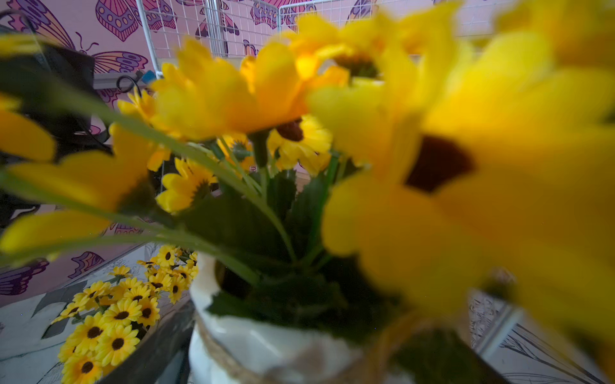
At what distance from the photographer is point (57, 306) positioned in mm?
439

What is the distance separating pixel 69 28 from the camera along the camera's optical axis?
46.9cm

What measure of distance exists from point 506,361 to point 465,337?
0.215m

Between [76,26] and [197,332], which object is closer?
[197,332]

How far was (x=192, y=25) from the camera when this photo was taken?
0.648 metres

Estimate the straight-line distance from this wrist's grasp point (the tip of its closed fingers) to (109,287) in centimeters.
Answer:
35.7

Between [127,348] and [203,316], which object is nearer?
[203,316]

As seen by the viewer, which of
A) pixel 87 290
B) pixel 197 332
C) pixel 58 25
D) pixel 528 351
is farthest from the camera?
pixel 58 25

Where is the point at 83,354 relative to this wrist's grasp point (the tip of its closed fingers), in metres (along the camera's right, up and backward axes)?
(-0.251, -0.127, -0.152)

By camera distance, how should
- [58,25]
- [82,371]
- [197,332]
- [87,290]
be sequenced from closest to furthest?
1. [197,332]
2. [82,371]
3. [87,290]
4. [58,25]

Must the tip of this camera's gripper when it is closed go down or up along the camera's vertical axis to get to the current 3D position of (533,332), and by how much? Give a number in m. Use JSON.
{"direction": "down", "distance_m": 0.198}

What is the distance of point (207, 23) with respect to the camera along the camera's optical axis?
676 mm

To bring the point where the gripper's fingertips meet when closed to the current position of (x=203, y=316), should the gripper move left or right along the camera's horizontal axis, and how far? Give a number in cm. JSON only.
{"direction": "left", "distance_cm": 3.1}

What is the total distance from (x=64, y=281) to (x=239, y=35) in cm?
83.2

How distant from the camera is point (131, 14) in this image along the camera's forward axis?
53.8 cm

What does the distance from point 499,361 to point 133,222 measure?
0.549m

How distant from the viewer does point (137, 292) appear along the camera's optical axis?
0.315 metres

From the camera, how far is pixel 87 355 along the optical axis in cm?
24.8

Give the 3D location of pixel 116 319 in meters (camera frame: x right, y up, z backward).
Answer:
(-0.232, -0.153, -0.269)

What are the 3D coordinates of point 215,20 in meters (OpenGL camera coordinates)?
(-0.278, 0.501, -0.690)

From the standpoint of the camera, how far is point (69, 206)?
2.35 inches

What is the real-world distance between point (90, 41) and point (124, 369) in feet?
2.346

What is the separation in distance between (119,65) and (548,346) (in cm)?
105.9

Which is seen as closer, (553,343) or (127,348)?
(127,348)

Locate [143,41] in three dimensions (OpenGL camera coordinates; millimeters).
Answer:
(-416, 358, -564)

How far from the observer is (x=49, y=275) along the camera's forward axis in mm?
520

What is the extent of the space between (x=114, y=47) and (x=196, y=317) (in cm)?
72.0
